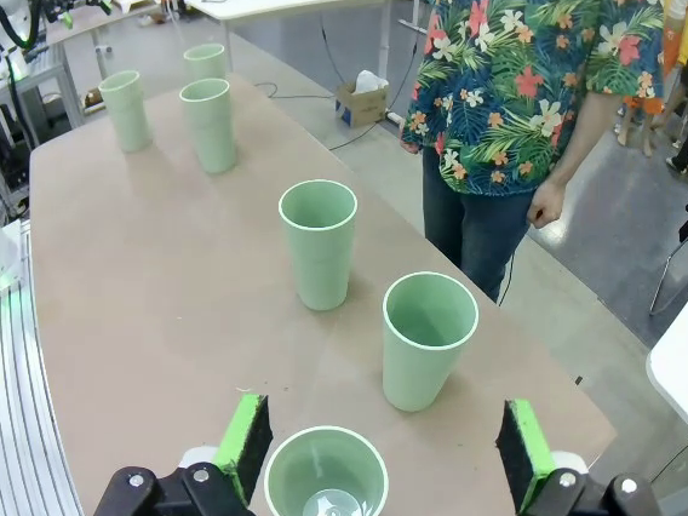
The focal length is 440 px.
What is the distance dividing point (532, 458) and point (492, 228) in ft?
3.00

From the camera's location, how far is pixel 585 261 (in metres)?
1.92

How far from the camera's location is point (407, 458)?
448mm

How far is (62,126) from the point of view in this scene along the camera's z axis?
7.797 feet

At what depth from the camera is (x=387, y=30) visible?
98.35 inches

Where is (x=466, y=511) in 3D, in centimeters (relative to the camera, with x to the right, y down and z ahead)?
(13.2, 27.4, 40.2)

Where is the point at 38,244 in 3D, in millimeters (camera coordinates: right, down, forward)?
(-573, -31, 677)

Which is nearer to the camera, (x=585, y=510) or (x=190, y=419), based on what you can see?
(x=585, y=510)

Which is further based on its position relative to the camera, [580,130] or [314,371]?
[580,130]

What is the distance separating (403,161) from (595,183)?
1.21 m

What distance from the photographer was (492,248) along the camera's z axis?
3.303 ft

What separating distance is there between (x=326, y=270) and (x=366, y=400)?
0.530 ft

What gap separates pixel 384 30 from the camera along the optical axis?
2.49 metres

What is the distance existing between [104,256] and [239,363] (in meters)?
0.33

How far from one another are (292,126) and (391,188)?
4.536 feet

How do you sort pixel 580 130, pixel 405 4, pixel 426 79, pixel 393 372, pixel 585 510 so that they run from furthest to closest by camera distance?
1. pixel 405 4
2. pixel 426 79
3. pixel 580 130
4. pixel 393 372
5. pixel 585 510

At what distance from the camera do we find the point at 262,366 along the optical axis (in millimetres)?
529

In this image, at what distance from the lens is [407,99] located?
298.8 centimetres

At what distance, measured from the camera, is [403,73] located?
10.852 ft

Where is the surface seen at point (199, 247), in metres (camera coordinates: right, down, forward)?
(-0.230, -0.017, 0.667)

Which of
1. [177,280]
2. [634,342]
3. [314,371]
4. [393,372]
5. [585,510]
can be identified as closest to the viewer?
[585,510]

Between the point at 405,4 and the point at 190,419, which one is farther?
the point at 405,4

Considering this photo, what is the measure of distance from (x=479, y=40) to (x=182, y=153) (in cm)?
62.1
